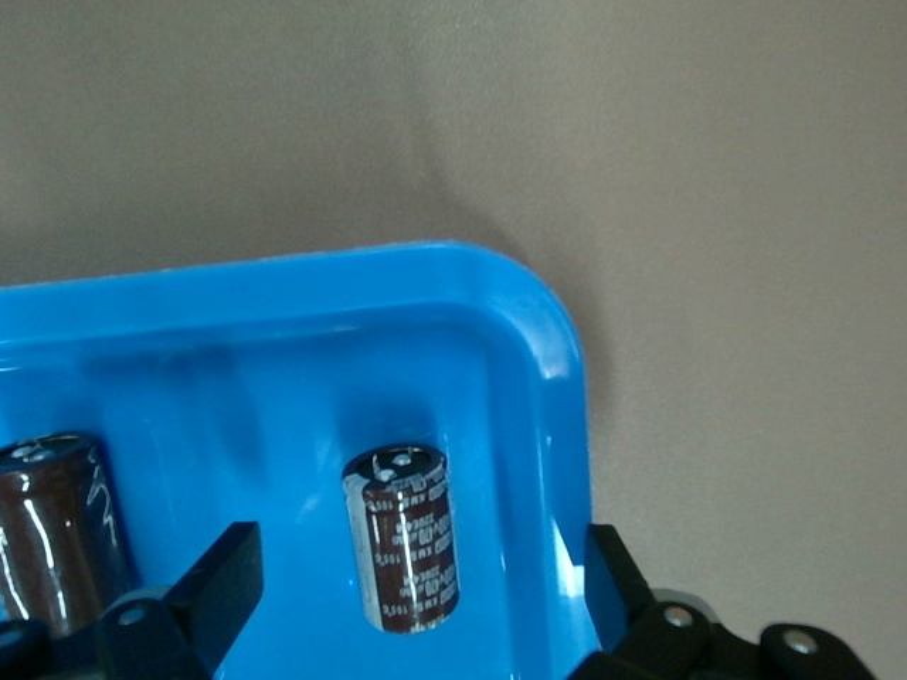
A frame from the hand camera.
**Depth of the upright brown capacitor at (404, 536) from the viewer (cm)? No need to be exact. Use a full sentence.**
The camera is 15 centimetres from the upright brown capacitor at (404, 536).

**In this image, is the upright brown capacitor at (404, 536) narrower than 4 centimetres? Write 1 for yes and 0 for no.**
1

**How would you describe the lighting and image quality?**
The lighting is fairly dim with soft shadows and bright glints on shiny surfaces, and the image is slightly grainy.

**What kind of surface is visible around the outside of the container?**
It is a plain, greyish-beige surface.

**Check the length of the upright brown capacitor at (404, 536). In cm, please. No need to be exact. Tell me briefly.**
Looks like 5 centimetres.

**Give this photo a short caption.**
Brown capacitors in a blue tray

